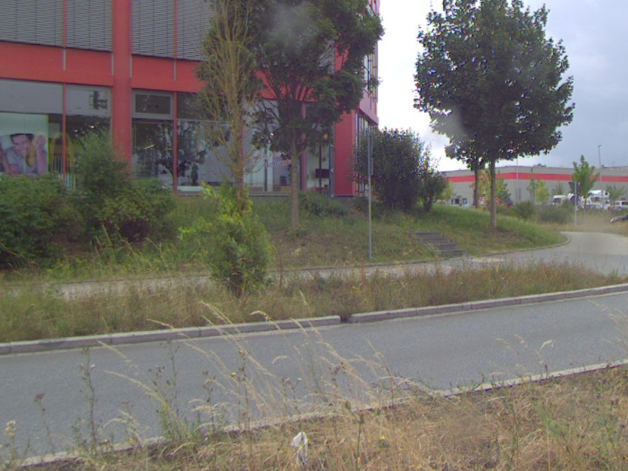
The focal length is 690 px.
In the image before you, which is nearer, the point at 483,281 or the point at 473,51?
the point at 483,281

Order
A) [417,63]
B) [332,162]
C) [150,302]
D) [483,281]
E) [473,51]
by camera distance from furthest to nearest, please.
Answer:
1. [332,162]
2. [417,63]
3. [473,51]
4. [483,281]
5. [150,302]

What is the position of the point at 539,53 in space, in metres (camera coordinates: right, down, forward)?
(7.28, -5.64, 21.46)

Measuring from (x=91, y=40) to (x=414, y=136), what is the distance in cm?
1154

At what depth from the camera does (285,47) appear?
16.4m

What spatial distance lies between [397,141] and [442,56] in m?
3.33

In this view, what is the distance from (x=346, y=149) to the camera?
26003 mm

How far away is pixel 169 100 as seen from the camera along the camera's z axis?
2386 centimetres

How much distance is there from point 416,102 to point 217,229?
1255 cm

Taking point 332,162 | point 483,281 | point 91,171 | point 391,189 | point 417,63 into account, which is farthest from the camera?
point 332,162

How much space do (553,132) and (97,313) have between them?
708 inches

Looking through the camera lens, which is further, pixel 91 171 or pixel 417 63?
pixel 417 63

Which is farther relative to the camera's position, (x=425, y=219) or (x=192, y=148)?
(x=425, y=219)

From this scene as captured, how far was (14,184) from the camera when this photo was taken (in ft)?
51.8

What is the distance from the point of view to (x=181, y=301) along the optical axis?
30.5 feet

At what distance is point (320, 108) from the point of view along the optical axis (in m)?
17.9

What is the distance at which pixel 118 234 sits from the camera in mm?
16279

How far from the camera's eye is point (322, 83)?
1741 centimetres

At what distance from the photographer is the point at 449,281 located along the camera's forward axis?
11.2 metres

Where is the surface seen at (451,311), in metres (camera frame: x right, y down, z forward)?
(2.06, 1.08, 10.18)

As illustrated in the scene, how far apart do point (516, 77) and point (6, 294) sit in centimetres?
1570

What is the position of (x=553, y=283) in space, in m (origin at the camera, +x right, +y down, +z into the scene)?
(4.39, 0.84, 12.35)

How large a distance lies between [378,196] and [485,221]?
4.19 m
